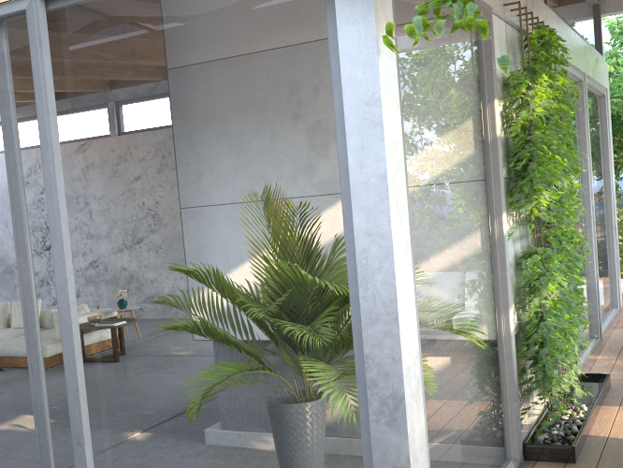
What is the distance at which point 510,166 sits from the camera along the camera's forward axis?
4977 millimetres

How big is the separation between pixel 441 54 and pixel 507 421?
217cm

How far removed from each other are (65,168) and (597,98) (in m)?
7.45

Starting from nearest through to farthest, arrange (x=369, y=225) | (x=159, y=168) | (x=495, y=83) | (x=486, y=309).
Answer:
(x=369, y=225) < (x=159, y=168) < (x=486, y=309) < (x=495, y=83)

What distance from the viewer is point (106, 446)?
3879 millimetres

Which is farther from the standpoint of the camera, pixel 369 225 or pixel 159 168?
pixel 159 168

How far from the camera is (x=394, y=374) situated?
3.14m

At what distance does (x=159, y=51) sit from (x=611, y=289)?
783 centimetres

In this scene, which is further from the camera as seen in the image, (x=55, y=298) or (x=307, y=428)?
(x=55, y=298)

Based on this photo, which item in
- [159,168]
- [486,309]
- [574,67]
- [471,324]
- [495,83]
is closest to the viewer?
[159,168]

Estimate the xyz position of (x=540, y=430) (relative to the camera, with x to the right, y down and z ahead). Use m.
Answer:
(1.33, 1.15, 4.93)

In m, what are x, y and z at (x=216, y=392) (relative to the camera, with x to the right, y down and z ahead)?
(-0.42, 0.69, 3.59)

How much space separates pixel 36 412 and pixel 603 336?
253 inches

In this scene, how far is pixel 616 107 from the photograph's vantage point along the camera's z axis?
14.0m

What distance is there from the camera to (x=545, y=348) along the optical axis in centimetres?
505

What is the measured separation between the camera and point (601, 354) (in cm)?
784

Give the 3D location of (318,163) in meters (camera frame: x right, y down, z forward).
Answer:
(0.03, -0.28, 3.31)

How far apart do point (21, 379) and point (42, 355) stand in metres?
0.20

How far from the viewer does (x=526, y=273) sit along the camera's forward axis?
200 inches

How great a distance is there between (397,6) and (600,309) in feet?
19.4

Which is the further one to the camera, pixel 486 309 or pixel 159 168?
pixel 486 309

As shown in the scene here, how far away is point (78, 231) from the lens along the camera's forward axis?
385 centimetres

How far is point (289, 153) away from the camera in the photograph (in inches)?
132
